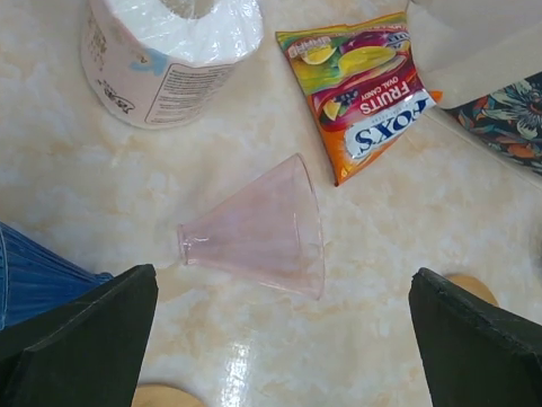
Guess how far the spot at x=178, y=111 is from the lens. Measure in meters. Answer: 0.328 m
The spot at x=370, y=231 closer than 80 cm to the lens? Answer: yes
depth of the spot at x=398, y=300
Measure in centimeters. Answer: 43.4 cm
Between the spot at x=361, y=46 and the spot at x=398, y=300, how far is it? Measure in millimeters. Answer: 247 mm
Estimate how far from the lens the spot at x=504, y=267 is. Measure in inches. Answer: 20.4 in
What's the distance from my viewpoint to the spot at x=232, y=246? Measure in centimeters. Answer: 36.7 cm
